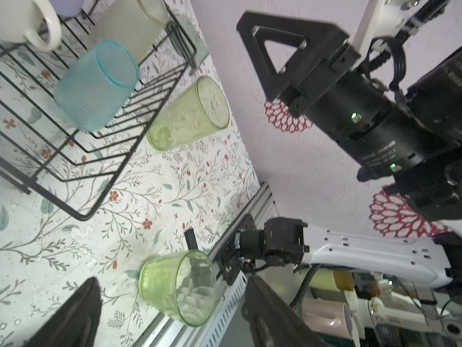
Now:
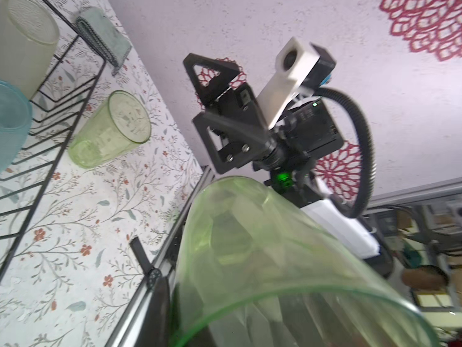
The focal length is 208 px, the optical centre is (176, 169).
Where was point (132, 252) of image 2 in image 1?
[185, 241]
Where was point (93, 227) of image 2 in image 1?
[155, 205]
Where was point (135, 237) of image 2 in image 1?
[190, 229]
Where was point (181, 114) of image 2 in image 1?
[245, 124]
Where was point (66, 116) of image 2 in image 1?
[151, 101]
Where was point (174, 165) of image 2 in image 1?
[234, 171]
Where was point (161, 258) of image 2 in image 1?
[211, 258]
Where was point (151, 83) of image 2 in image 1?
[221, 89]
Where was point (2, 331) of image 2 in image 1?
[73, 269]
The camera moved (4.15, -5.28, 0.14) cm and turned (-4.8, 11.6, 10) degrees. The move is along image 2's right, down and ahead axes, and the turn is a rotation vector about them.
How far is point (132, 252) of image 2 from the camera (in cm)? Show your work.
Same point in image 1: (185, 241)
Lens distortion: small, but non-square pixels can throw off triangulation
Depth by eye ≈ 40.6 cm
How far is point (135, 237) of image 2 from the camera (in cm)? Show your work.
Same point in image 1: (190, 229)
Lens distortion: small
Without the rotation = (190, 229) rotated by (4.8, -11.6, -10) degrees = (157, 211)
Parallax in y = 211 − 237 = -26 px
Pixels from centre = 211 − 169 = 42 px
Depth = (focal length × move down − pixels from centre × move ahead) / parallax = (208 × (-5.28) − 42 × 0.14) / (-26) = (-1098.24 − 5.88) / (-26) = -1104.12 / (-26) = 42.5 cm
